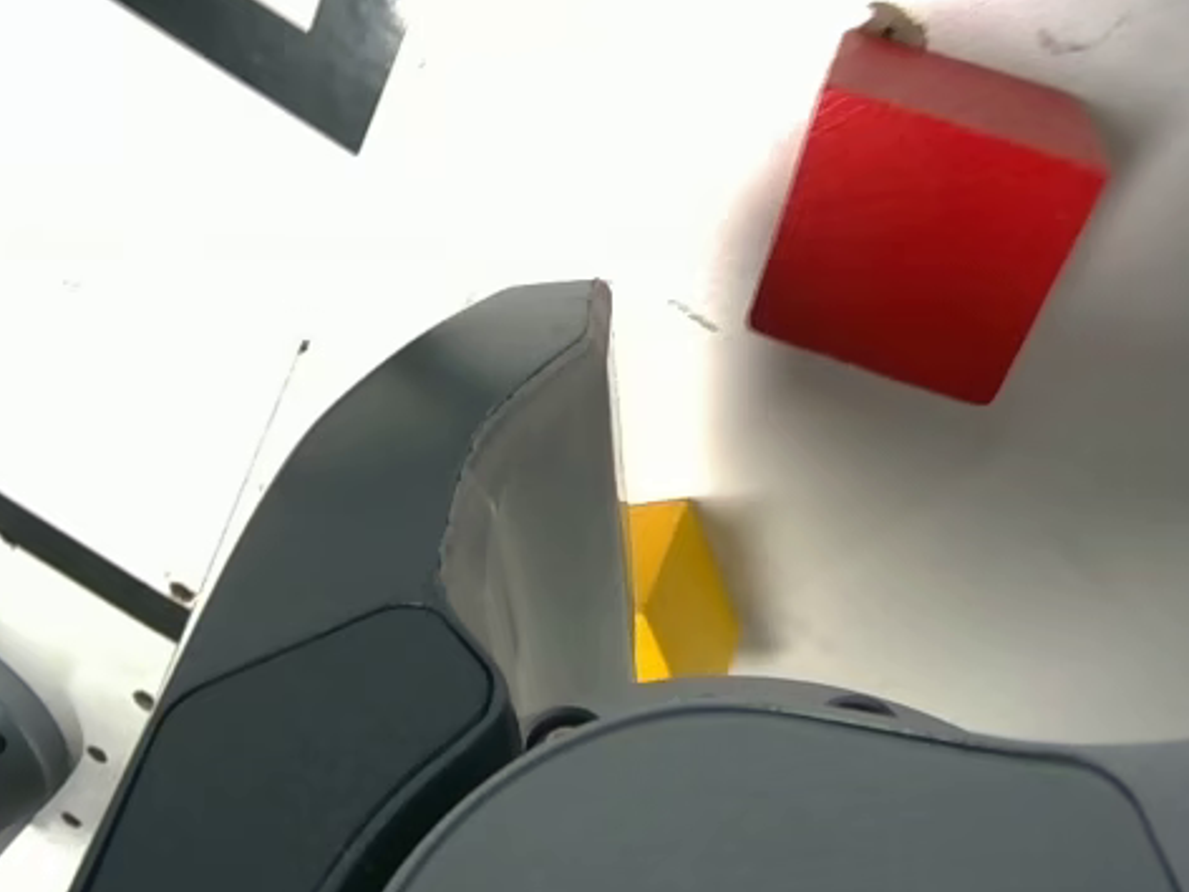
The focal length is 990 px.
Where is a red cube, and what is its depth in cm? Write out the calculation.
Pixel: (945, 185)
Edges: (797, 177), (1060, 262)
Size in the image = sqrt((1060 - 797)^2 + (262 - 177)^2) = 276 px
Actual size ≈ 3.7 cm
Distance = focal length * actual size / size in the image = 990 * 3.7 / 276 = 13.3 cm
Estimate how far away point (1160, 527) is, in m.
0.194
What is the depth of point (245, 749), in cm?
6.6
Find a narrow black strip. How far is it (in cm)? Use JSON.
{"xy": [112, 575], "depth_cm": 30.4}
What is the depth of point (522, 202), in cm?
19.9
